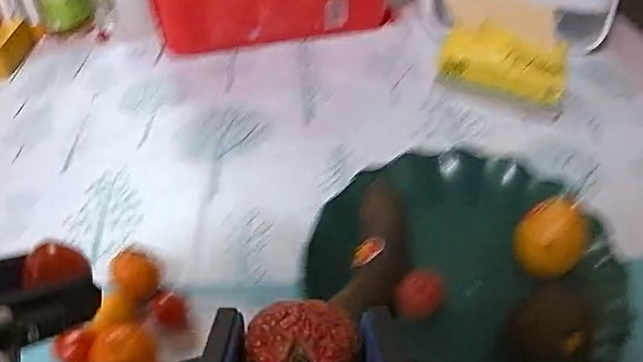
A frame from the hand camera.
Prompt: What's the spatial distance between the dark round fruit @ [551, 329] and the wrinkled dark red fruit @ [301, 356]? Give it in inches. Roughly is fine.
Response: 8 in

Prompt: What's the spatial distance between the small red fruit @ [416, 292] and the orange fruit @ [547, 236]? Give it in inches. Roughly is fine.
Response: 4 in

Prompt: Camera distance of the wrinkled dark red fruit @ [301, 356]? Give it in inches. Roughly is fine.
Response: 4 in

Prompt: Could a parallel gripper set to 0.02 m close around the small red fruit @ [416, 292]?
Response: no

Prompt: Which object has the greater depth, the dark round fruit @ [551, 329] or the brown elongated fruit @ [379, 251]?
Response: the brown elongated fruit

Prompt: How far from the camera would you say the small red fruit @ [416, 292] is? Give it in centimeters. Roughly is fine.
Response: 30 cm

